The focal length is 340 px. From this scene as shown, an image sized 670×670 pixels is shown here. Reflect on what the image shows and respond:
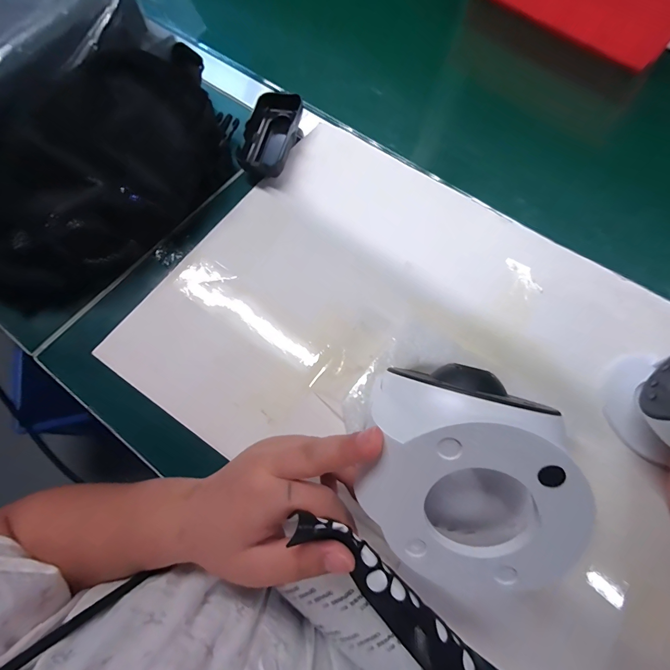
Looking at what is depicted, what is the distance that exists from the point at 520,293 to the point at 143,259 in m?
0.371

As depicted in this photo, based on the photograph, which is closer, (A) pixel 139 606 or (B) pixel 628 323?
(A) pixel 139 606

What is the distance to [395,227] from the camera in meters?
0.352

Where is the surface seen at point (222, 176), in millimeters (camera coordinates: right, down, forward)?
(-122, -172, 369)

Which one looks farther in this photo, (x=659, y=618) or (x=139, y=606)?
(x=659, y=618)

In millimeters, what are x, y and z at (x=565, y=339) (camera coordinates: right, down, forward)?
(213, 4, 314)

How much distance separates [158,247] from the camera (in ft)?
1.117

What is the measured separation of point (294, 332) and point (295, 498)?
0.528 ft

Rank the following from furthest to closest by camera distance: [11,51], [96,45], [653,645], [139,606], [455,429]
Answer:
1. [96,45]
2. [11,51]
3. [653,645]
4. [139,606]
5. [455,429]

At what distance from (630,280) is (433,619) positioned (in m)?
0.346

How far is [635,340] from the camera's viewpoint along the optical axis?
0.305 metres

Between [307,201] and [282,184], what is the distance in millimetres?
37

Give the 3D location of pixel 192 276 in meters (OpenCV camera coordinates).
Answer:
(-0.138, -0.057, 0.330)

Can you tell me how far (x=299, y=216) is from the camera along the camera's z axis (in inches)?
13.80

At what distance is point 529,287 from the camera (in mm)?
332

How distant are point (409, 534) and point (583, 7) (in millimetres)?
657

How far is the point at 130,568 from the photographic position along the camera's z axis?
23.2 cm

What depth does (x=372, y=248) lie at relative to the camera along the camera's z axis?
1.120 feet

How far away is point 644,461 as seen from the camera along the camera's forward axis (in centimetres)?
27.3

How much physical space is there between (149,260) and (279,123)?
0.698ft

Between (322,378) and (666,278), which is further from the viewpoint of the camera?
(666,278)

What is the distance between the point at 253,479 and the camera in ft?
0.602

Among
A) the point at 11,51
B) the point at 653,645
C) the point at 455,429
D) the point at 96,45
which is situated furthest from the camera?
the point at 96,45
